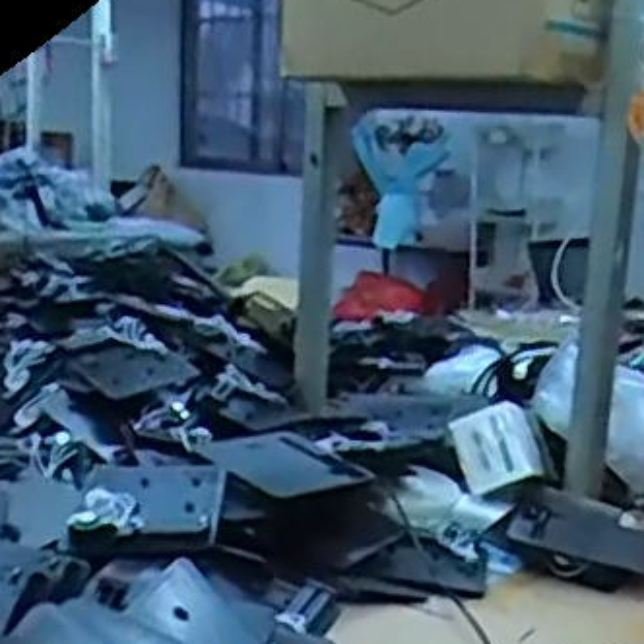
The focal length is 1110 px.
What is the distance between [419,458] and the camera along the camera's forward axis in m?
1.143

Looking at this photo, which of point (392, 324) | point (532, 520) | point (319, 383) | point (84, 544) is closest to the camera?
point (84, 544)

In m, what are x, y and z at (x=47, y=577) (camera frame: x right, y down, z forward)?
(-0.169, 0.157, 0.681)

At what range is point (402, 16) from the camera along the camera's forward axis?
1.142 meters

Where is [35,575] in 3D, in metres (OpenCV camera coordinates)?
(-0.174, 0.154, 0.675)

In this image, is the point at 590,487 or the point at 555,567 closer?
the point at 555,567

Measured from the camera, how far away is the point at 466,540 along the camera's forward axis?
3.462ft

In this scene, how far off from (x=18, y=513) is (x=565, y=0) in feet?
2.161

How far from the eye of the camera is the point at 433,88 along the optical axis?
121.0cm

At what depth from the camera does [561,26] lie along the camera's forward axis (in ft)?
3.413

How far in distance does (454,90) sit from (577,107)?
0.481 feet

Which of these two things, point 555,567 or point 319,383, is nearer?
point 555,567

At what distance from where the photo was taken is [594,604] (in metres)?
0.946

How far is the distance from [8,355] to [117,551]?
54.2cm

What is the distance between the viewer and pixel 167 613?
0.629 meters

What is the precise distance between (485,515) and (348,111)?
511mm

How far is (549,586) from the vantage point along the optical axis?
0.986 metres

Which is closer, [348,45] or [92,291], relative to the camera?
[348,45]

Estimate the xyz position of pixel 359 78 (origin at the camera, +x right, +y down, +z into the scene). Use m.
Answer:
(0.041, -0.263, 1.227)

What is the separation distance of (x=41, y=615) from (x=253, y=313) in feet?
3.459

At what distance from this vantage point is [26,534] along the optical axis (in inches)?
30.95

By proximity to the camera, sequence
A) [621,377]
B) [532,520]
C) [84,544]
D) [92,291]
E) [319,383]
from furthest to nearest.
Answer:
1. [92,291]
2. [319,383]
3. [621,377]
4. [532,520]
5. [84,544]

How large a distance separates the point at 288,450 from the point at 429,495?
18.8 cm
